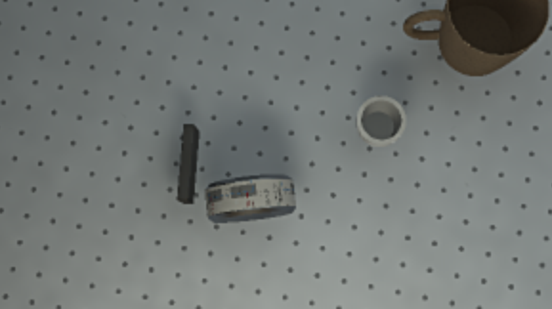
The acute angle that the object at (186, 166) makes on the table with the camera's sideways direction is 86°.
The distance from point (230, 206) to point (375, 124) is 182 millimeters.
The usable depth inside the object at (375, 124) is 38 millimeters.
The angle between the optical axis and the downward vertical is 9°.
